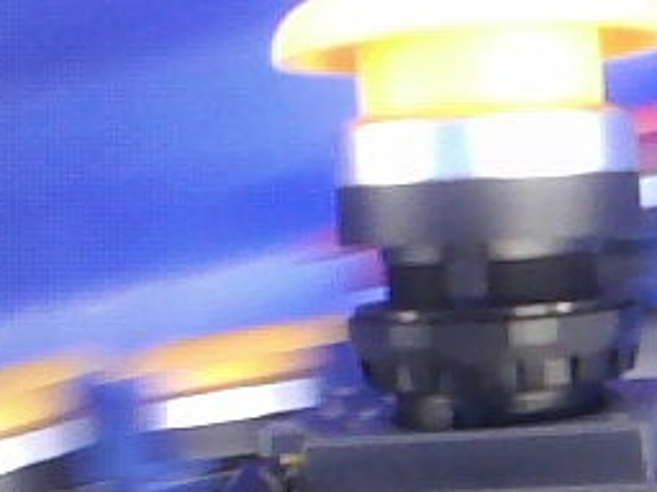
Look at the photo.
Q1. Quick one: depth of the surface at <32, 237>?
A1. 286 millimeters

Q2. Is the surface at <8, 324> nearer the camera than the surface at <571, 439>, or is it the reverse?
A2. the surface at <571, 439>

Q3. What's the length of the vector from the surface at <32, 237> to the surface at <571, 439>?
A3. 199 millimeters

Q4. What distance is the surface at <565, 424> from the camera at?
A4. 108 millimeters

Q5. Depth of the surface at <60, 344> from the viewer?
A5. 282 millimeters

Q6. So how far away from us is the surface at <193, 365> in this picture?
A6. 254 millimeters

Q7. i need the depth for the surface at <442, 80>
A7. 111 millimeters

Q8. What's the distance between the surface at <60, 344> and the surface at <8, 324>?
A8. 12 millimeters

